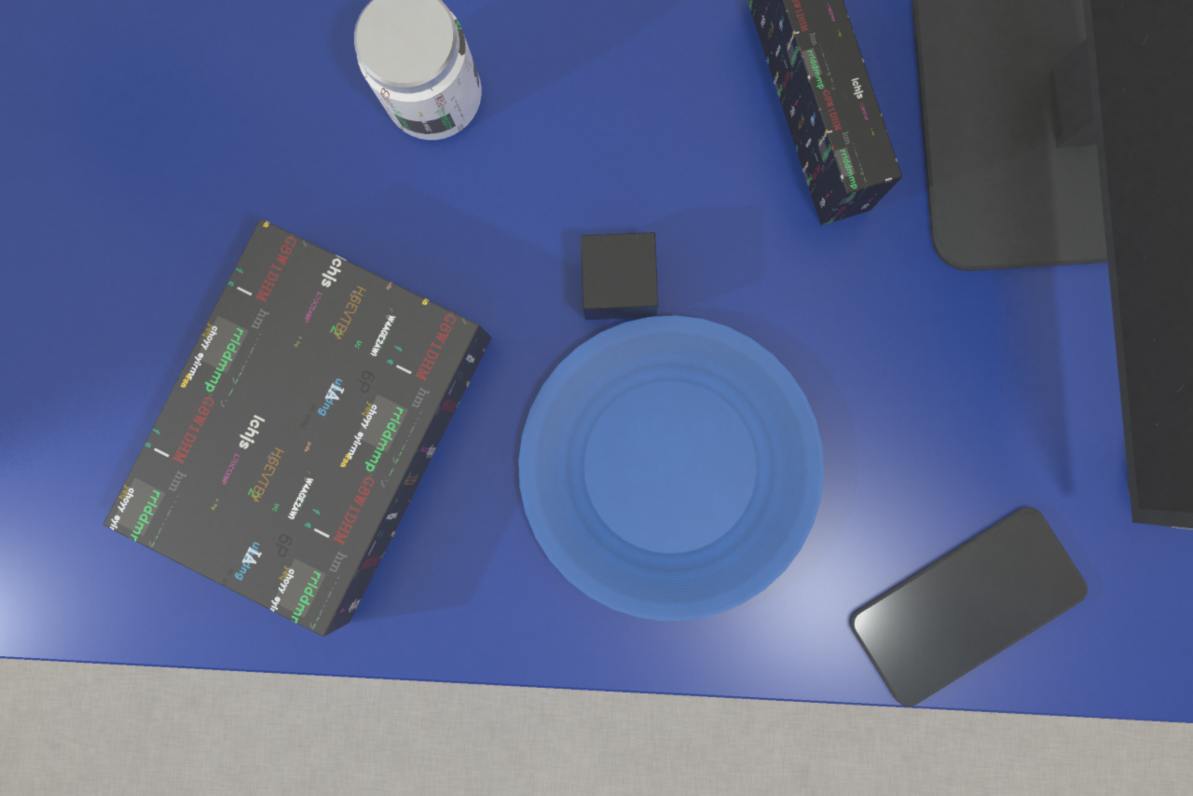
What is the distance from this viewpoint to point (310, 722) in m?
1.67

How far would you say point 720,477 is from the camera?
74.2cm

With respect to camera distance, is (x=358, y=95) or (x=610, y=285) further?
(x=358, y=95)

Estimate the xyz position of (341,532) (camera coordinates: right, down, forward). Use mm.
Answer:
(-165, 87, 682)

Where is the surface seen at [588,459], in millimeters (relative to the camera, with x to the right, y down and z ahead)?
(-6, 44, 745)

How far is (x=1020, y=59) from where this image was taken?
2.467ft

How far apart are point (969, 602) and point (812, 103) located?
354mm

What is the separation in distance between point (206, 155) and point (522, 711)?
1.13 m

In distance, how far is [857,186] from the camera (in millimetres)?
669

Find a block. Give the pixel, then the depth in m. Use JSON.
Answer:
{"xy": [619, 276], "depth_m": 0.707}

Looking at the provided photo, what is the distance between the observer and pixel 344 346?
691 millimetres

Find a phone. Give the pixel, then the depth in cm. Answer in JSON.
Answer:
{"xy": [968, 606], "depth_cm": 72.8}

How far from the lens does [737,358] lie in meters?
0.74

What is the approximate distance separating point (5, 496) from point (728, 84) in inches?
23.56

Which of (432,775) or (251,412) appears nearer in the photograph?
(251,412)

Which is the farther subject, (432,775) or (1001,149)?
(432,775)

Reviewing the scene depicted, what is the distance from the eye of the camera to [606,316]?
74.2 centimetres

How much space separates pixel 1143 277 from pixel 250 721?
148.4cm

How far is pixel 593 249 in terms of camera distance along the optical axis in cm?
70.9
